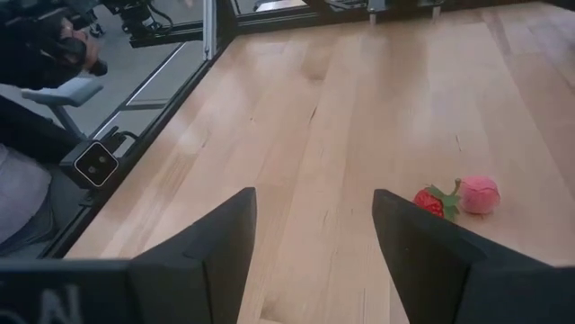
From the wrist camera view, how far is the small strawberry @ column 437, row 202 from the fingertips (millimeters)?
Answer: I estimate 170 mm.
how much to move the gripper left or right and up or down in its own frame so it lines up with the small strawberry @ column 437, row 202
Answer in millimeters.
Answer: Move 112 mm to the right and 59 mm down.
